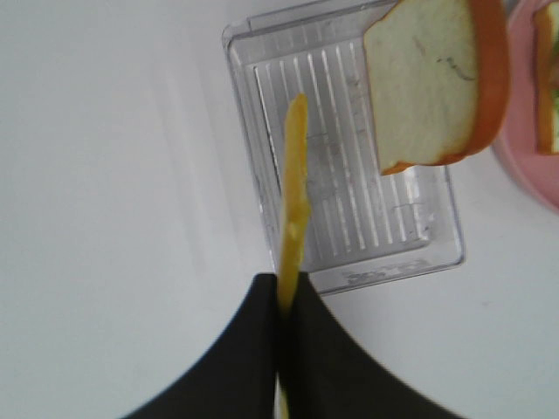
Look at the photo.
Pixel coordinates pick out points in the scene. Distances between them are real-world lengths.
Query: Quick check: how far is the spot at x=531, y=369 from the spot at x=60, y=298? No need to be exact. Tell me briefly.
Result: Estimated: 380 millimetres.
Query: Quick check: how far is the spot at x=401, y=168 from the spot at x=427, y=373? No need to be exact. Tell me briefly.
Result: Estimated: 168 millimetres.
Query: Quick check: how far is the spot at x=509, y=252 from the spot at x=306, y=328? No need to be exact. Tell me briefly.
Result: Estimated: 317 millimetres.
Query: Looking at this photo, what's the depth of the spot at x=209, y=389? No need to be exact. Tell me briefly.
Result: Estimated at 66 millimetres.
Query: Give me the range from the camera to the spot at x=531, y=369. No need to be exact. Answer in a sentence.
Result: It's about 348 millimetres away.
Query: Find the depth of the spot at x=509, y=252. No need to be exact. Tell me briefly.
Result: Roughly 347 millimetres.
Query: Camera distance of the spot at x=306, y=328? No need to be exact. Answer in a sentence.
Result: I'd say 87 millimetres.
